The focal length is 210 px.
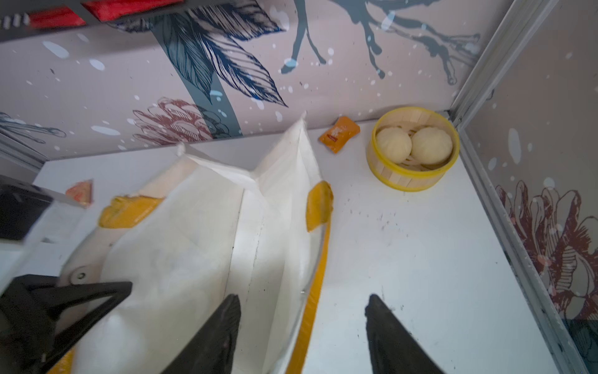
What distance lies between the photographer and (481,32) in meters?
0.428

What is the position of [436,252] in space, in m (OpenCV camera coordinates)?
(0.251, 0.115, 0.382)

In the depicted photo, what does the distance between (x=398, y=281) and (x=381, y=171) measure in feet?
0.649

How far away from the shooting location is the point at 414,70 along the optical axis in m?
0.486

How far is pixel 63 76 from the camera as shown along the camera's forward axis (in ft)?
1.525

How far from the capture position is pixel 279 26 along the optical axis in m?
0.409

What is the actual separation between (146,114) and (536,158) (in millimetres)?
873

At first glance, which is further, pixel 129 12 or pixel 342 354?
pixel 342 354

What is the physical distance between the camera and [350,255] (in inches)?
15.73

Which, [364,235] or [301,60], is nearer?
[364,235]

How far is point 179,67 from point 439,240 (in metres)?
0.633

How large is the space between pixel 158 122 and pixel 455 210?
2.447ft

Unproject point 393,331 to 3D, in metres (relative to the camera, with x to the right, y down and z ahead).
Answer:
(0.031, 0.045, 0.070)

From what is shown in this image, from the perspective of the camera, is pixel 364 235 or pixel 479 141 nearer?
pixel 364 235

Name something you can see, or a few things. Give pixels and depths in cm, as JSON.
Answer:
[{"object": "bamboo steamer", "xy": [414, 181], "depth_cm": 41.0}, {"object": "orange sachet", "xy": [337, 134], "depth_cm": 51.6}]

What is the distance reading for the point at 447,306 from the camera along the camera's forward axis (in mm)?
344

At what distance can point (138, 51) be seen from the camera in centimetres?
43.8

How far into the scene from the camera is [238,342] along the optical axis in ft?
1.091
